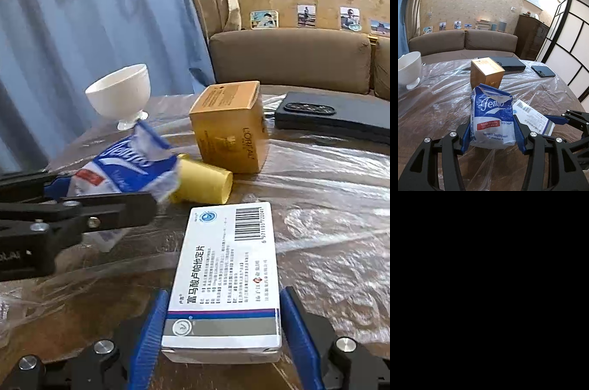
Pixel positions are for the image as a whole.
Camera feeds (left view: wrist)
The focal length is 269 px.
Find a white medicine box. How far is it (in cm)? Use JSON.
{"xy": [227, 282], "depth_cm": 12.0}
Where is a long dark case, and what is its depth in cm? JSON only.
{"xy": [355, 122], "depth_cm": 20.9}
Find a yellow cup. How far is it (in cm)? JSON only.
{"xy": [201, 185], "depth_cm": 18.0}
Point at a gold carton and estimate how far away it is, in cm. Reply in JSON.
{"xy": [231, 133], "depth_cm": 18.7}
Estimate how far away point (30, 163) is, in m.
0.702
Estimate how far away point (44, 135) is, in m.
0.719
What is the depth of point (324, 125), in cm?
22.6
